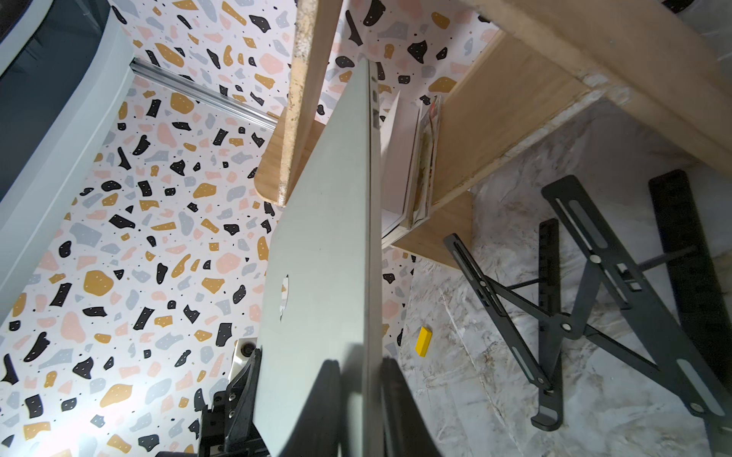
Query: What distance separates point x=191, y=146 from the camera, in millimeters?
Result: 754mm
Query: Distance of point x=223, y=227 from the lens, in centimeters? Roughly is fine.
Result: 74cm
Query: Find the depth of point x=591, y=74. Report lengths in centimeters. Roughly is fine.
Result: 18cm
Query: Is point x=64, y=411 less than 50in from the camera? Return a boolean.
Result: True
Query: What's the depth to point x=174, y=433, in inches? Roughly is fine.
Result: 24in
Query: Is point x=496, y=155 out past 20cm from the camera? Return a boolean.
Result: True
